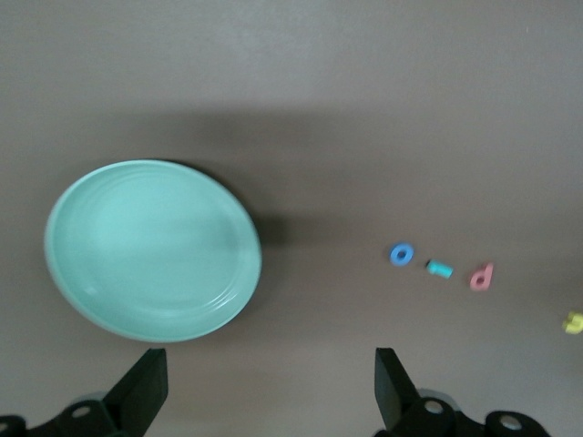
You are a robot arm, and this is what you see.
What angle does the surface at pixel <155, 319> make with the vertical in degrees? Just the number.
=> 56
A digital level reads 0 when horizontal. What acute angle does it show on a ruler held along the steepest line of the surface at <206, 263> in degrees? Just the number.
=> 2
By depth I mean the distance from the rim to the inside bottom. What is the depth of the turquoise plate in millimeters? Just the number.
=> 23
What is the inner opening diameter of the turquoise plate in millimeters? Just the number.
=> 192
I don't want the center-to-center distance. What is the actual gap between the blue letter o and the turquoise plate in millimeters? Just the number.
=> 141
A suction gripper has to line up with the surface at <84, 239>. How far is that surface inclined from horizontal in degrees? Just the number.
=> 21
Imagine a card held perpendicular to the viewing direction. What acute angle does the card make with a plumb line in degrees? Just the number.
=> 68
